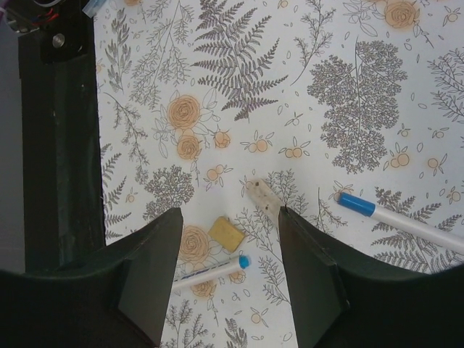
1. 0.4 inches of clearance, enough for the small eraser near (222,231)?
No.
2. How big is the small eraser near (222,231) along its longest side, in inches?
1.3 inches.
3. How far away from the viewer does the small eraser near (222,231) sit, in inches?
11.2 inches.
